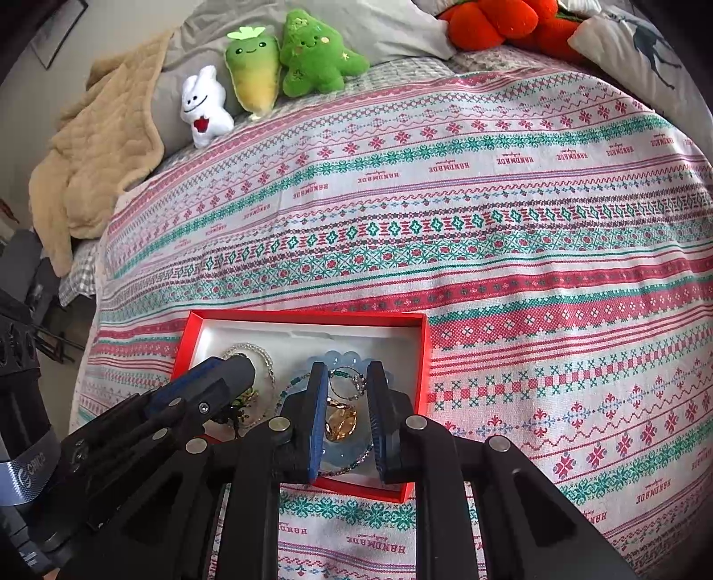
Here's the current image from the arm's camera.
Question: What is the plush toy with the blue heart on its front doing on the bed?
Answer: Its heart is red, not blue; it's sitting near the pillow.

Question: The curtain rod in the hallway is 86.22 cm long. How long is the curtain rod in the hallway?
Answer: The curtain rod in the hallway is 86.22 cm long.

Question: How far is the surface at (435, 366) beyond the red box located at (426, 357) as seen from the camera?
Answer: Approx. 1.7 in.

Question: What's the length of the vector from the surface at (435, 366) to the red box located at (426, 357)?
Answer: Approx. 2.0 in.

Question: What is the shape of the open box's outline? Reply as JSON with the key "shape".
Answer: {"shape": "rectangle"}

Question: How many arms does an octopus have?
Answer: Eight.

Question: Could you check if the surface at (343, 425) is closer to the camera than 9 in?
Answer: Yes.

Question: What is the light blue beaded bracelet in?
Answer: An open box.

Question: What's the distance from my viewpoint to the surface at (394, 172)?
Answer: Approx. 11.1 in.

